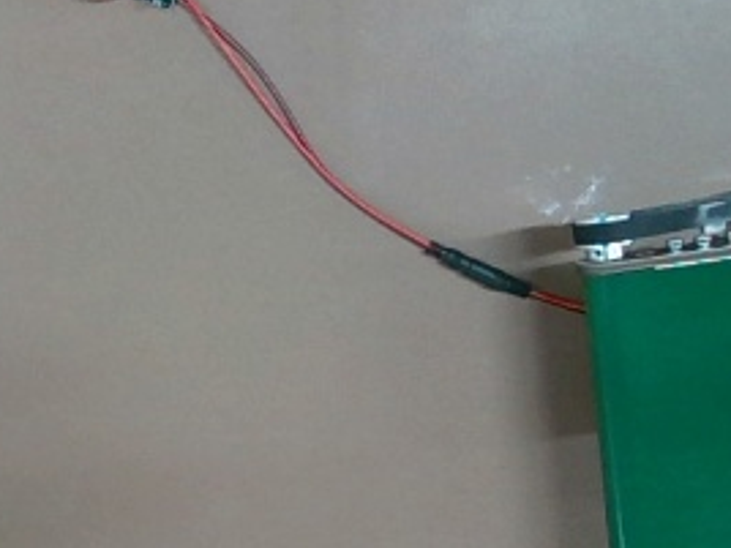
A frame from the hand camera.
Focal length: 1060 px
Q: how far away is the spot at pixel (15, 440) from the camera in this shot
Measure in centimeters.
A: roughly 56.4 centimeters
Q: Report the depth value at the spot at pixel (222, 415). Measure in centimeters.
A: roughly 58.0 centimeters
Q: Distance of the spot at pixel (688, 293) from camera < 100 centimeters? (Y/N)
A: Y
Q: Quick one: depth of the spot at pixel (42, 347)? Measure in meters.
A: roughly 0.560 meters
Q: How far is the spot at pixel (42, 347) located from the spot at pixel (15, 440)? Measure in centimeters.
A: roughly 5.5 centimeters
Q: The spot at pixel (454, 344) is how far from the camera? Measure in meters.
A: roughly 0.593 meters
